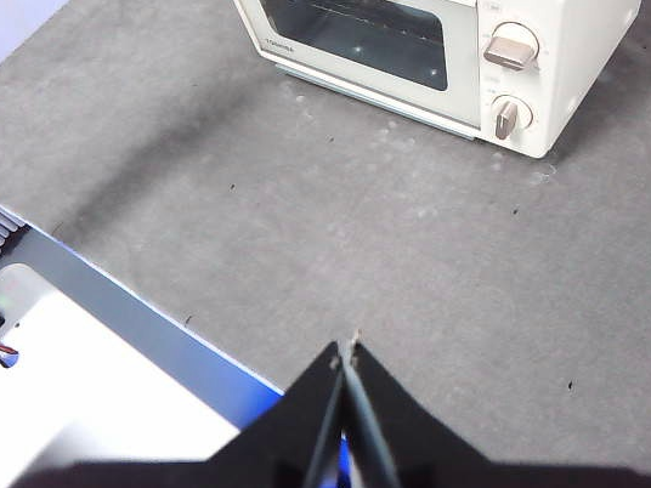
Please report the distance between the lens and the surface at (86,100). 74.3 cm
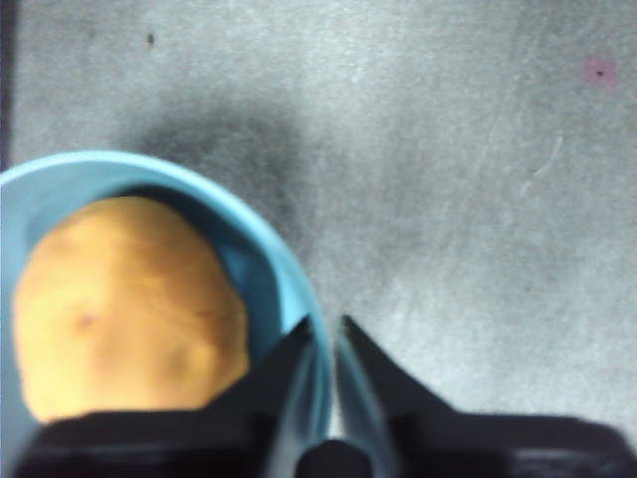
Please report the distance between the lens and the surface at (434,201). 16.0 cm
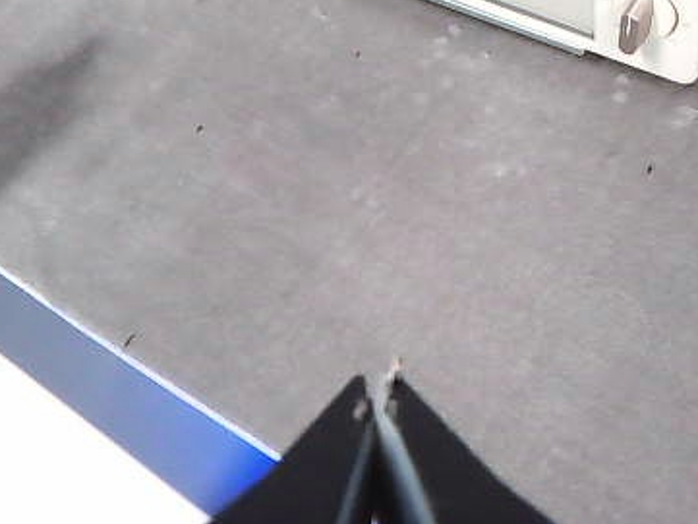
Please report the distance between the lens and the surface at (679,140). 50.9 cm
